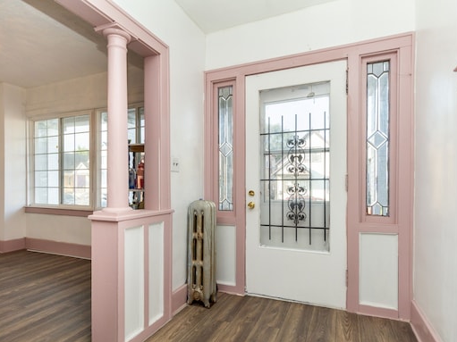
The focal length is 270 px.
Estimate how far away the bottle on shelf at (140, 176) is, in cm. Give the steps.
Endpoints: (141, 159), (141, 189)
Physical size ≈ 33.7 cm
Size in the image = 189 - 159 = 30 px
Depth = focal length · physical size / size in the image = 270 · 33.7 / 30 = 303.3 cm
